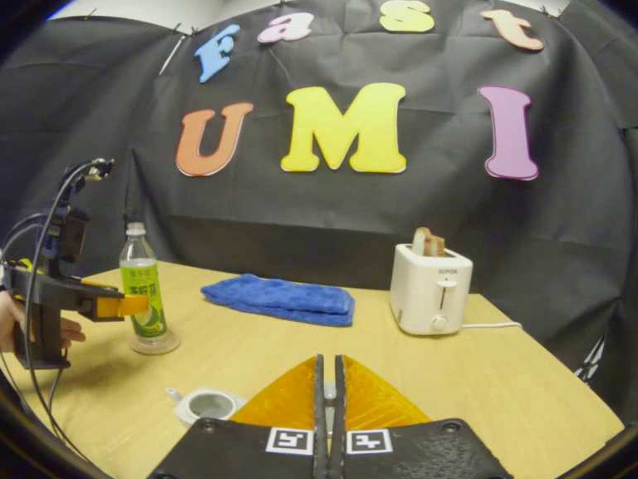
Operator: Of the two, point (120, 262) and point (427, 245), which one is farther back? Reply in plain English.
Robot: Between point (120, 262) and point (427, 245), the one lying at greater depth is point (427, 245).
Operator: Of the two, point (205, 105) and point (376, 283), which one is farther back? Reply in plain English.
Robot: Between point (205, 105) and point (376, 283), the one lying at greater depth is point (205, 105).
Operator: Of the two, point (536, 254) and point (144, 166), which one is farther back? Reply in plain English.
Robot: Between point (536, 254) and point (144, 166), the one lying at greater depth is point (144, 166).
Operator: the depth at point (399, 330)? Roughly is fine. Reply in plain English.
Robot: Point (399, 330) appears at a camera distance of 49 cm.
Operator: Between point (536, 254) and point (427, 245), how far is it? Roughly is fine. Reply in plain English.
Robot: distance from point (427, 245) to point (536, 254) is roughly 36 cm
